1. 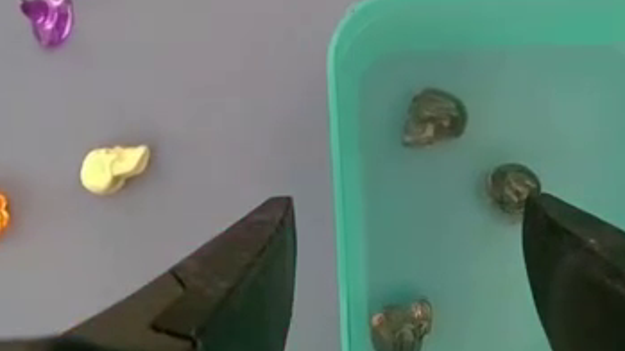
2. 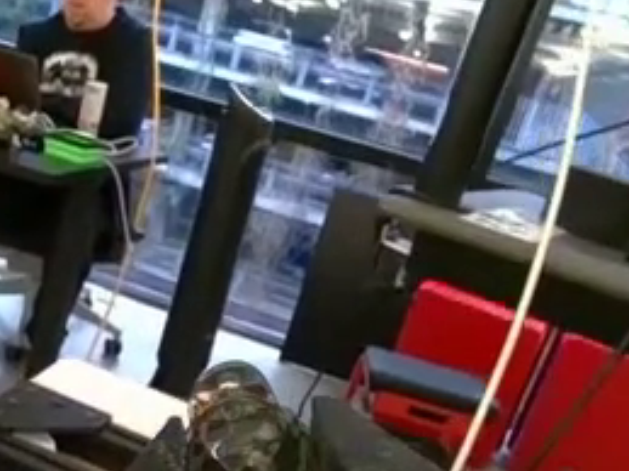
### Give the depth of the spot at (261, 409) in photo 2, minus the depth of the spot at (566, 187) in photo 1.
-0.099 metres

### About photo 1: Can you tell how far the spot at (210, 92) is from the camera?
0.219 metres

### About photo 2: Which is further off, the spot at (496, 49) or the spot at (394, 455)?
the spot at (496, 49)

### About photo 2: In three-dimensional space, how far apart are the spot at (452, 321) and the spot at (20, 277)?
1.552 metres

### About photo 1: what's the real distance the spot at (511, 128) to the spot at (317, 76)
0.075 metres

